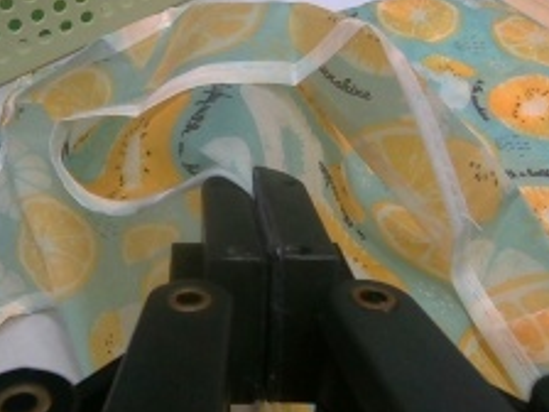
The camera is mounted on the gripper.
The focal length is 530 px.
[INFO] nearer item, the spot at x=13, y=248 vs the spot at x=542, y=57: The spot at x=13, y=248.
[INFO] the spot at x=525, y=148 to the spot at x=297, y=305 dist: 0.26 meters.
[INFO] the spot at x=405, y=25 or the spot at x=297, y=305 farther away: The spot at x=405, y=25.
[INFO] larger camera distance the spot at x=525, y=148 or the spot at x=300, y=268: The spot at x=525, y=148.
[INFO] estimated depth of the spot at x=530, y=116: 0.31 meters.
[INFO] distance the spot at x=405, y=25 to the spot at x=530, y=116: 0.10 meters.
